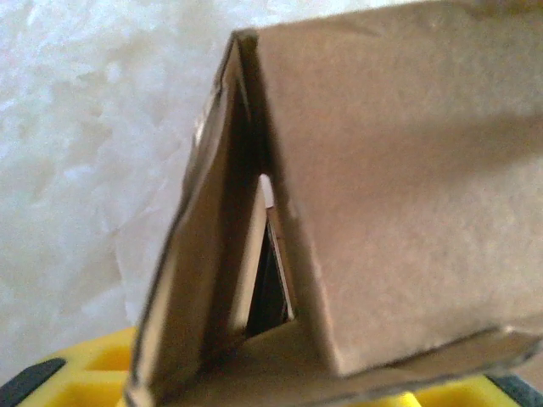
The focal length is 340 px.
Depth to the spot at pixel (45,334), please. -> Looks like 7.2 inches.
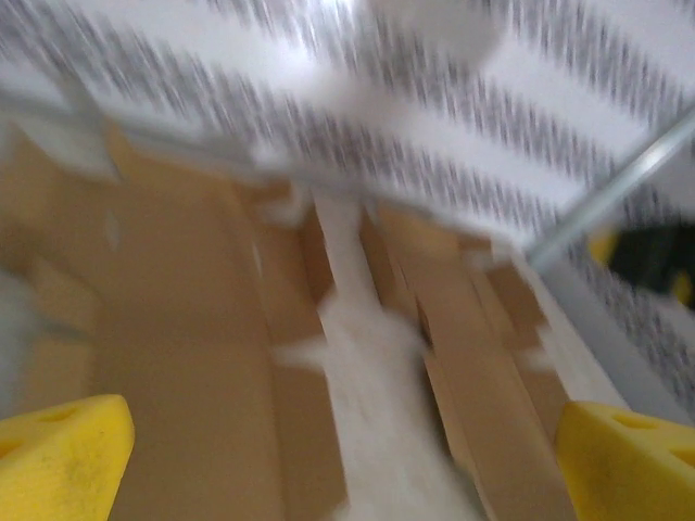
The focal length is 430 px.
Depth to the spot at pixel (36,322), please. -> Looks like 12.2 inches.
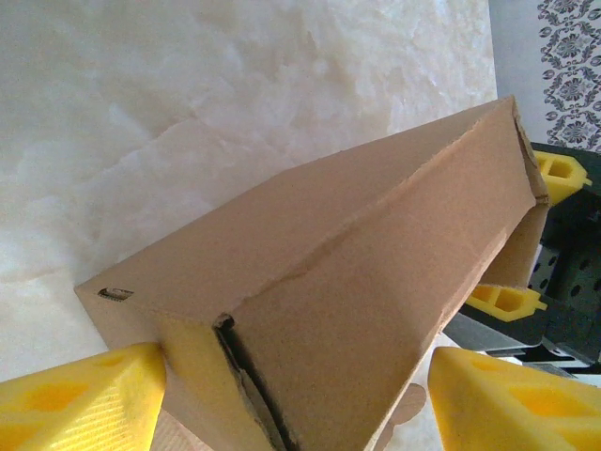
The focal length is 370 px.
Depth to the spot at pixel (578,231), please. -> Looks like 8.2 inches.
